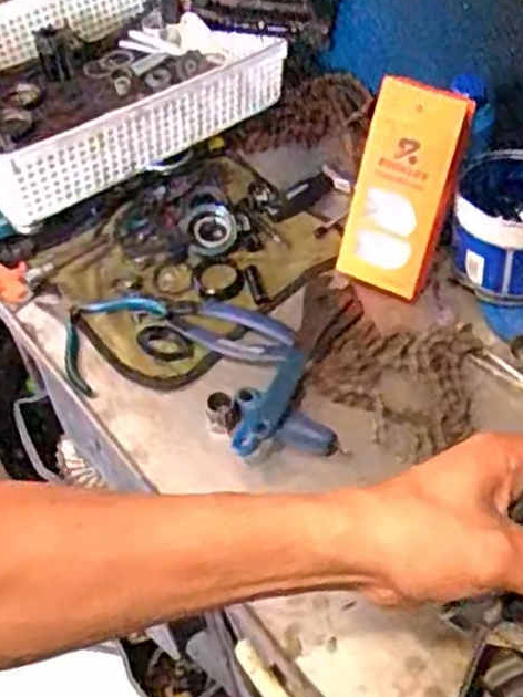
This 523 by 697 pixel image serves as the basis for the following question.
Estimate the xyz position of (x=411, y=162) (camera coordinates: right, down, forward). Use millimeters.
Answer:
(125, -156, 682)

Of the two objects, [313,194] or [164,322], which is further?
[313,194]

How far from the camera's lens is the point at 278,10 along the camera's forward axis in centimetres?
56.3

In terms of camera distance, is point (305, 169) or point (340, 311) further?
point (305, 169)

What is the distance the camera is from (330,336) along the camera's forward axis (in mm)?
729

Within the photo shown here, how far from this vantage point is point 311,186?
32.55 inches

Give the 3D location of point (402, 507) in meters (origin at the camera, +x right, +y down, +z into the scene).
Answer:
(0.066, 0.072, 0.406)

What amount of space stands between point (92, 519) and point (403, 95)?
1.375 ft

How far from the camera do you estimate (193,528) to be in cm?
41.6

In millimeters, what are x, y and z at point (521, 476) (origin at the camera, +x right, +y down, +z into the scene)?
(128, 61, 421)

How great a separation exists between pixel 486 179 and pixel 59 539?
49.4cm

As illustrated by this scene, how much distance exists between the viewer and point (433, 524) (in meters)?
0.399

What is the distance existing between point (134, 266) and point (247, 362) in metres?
0.151

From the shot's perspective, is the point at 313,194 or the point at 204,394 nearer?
the point at 204,394

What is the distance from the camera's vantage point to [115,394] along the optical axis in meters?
0.715

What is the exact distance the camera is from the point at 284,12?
1.874ft

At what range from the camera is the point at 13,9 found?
0.858 metres

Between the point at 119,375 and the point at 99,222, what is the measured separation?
0.175 meters

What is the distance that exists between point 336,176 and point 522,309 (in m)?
0.234

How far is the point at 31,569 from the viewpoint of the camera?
1.320 feet

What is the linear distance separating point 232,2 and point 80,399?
1.118 ft
